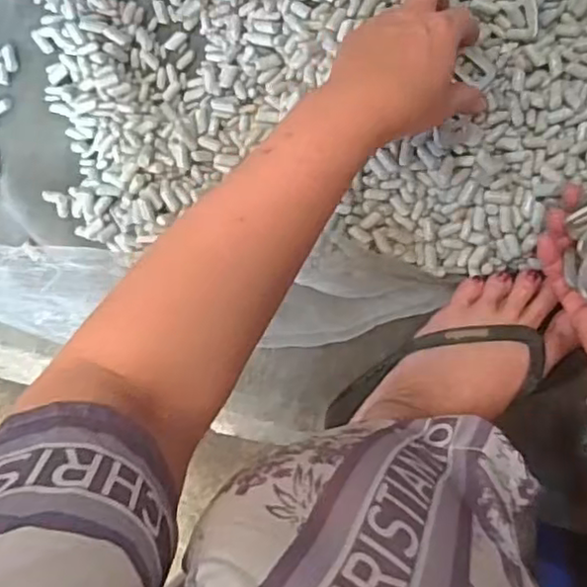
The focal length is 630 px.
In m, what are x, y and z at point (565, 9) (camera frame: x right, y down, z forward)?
(0.199, -0.208, 0.423)

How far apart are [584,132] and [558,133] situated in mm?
18

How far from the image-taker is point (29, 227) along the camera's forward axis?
1.847 feet

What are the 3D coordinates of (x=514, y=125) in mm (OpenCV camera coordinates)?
(160, -121, 432)

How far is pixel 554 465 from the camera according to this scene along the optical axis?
0.527 meters

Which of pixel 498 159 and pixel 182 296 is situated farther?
pixel 498 159

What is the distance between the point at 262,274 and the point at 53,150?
309mm

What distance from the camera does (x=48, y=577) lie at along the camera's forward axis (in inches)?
7.71

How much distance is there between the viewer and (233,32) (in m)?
0.482

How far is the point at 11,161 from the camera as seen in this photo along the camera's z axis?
0.563 meters

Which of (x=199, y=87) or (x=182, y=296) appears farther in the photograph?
(x=199, y=87)

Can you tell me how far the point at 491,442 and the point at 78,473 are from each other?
16.2 cm

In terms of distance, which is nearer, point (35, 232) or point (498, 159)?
point (498, 159)

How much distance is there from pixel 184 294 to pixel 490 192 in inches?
9.76

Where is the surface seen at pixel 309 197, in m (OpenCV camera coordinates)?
(0.009, -0.050, 0.323)

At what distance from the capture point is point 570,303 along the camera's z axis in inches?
15.82

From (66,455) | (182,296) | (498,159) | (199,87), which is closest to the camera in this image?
(66,455)

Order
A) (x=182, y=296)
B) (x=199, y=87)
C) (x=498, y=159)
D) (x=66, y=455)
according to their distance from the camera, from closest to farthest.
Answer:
(x=66, y=455)
(x=182, y=296)
(x=498, y=159)
(x=199, y=87)

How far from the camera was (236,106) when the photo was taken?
1.639 ft

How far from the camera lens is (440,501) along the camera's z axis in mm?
228

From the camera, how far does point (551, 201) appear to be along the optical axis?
432mm

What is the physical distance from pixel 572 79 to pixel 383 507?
1.170 ft

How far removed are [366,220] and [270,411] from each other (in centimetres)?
19.1
